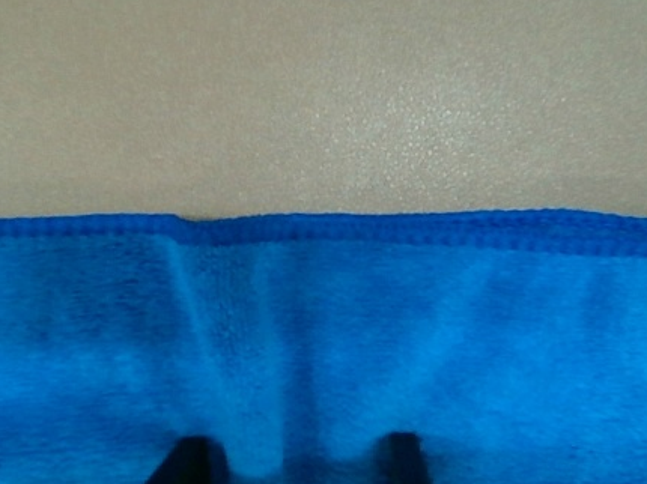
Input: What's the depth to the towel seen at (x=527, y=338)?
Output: 0.141 m.
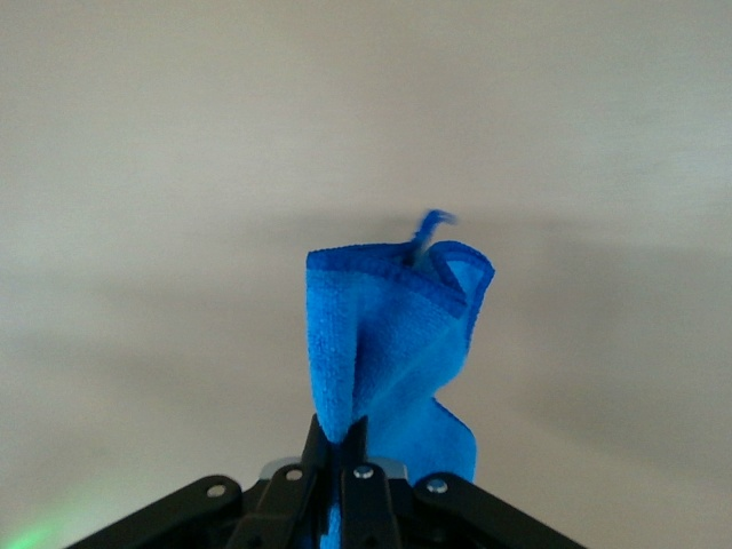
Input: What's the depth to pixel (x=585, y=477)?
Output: 0.343 m.
